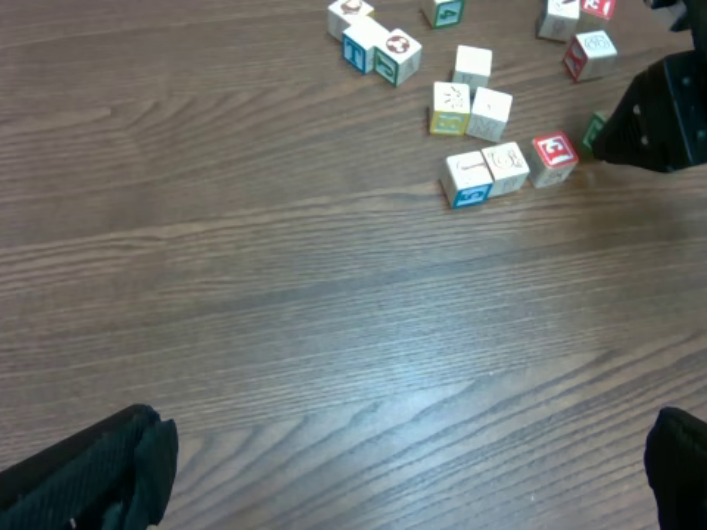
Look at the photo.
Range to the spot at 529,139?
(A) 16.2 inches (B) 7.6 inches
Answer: (A)
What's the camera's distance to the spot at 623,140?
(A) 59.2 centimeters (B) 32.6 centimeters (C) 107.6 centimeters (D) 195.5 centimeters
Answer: (B)
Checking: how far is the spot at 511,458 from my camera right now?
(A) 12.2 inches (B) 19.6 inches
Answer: (A)
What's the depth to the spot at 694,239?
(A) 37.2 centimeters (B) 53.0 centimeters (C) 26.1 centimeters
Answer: (A)
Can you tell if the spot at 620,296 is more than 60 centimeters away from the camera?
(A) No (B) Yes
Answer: (A)
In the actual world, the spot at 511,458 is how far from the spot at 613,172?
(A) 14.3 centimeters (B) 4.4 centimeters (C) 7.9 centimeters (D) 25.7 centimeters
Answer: (D)
